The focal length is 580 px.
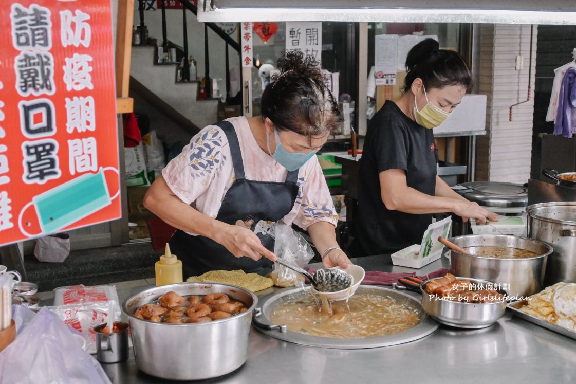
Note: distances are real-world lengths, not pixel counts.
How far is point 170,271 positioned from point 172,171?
49 centimetres

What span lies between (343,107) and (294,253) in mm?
4111

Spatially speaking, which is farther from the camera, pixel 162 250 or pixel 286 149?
pixel 162 250

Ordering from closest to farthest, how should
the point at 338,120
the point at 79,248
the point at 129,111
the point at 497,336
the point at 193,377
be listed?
the point at 193,377 < the point at 497,336 < the point at 338,120 < the point at 129,111 < the point at 79,248

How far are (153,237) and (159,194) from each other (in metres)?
3.76

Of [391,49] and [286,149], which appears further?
[391,49]

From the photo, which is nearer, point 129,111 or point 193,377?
point 193,377

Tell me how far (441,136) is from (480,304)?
4560 millimetres

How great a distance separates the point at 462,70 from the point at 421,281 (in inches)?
46.3

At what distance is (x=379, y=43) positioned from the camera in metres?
6.29

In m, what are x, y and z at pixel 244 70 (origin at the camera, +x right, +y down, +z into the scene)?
(-0.44, -1.24, 6.00)

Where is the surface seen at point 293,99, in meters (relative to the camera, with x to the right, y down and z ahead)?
(0.02, -0.35, 2.21)

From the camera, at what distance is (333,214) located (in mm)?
2688

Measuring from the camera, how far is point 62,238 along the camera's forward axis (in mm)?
5535

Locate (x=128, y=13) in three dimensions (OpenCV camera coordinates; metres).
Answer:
(-0.98, -1.10, 3.59)

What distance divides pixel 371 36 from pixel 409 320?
4788mm

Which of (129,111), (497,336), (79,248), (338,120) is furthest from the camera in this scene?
(79,248)

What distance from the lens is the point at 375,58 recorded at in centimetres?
634

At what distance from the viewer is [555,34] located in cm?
1005

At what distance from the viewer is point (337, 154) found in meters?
6.07

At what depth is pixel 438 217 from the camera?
4090mm

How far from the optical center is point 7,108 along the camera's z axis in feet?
4.91

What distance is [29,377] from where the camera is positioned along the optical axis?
137cm
